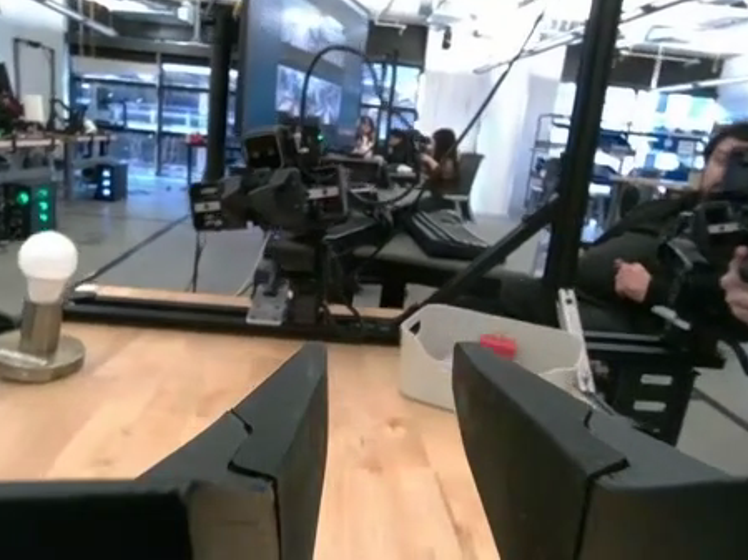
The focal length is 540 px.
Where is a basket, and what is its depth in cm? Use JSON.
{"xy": [442, 324], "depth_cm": 71.6}
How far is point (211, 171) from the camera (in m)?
1.299
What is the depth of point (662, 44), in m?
4.835
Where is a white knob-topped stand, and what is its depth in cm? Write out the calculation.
Location: (37, 354)
Edge pixels: (37, 235), (37, 381)
Span in pixels = 381 - 235 = 146 px
Actual span ~ 15.6 cm
Distance from the camera = focal length * actual span / span in pixels = 540 * 15.6 / 146 = 57.7 cm
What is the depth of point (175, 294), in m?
0.901
